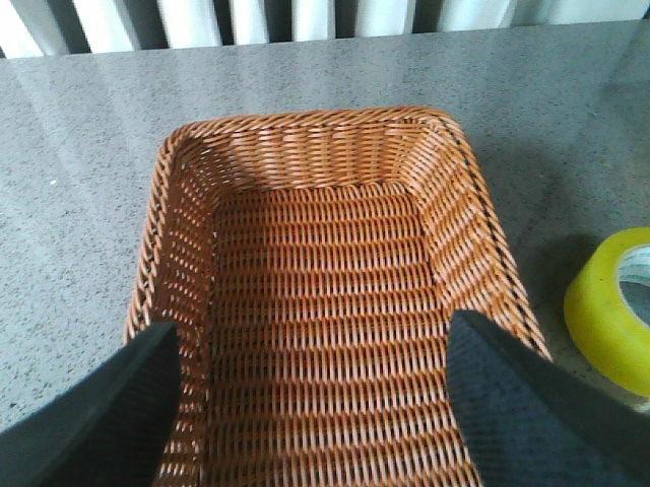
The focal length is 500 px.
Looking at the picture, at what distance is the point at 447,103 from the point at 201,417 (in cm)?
38.8

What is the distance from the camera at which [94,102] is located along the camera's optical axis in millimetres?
529

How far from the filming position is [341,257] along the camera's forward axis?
393 millimetres

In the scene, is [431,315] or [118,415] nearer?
[118,415]

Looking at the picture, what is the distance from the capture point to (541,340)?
0.954 feet

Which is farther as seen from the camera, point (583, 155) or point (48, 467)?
point (583, 155)

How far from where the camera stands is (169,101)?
532 millimetres

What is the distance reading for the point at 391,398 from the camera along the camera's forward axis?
0.328m

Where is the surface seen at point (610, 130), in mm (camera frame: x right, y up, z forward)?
(288, 92, 507)

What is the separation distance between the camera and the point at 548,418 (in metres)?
0.074

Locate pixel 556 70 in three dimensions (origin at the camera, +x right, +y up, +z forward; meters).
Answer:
(0.261, 0.171, 0.568)

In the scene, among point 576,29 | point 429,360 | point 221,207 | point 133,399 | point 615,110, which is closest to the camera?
point 133,399

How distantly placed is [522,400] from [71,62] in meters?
0.623

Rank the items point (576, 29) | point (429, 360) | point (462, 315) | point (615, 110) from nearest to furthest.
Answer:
point (462, 315), point (429, 360), point (615, 110), point (576, 29)

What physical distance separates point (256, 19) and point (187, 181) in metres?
0.265

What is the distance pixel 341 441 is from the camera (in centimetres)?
31.1

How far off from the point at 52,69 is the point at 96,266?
0.950ft

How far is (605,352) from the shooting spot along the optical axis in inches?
13.11

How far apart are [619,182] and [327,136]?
27.4 centimetres

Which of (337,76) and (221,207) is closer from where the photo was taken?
(221,207)

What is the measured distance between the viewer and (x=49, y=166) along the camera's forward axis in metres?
0.471

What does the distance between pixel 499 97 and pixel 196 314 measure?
1.273 ft

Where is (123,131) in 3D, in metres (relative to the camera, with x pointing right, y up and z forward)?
(-0.203, 0.090, 0.502)
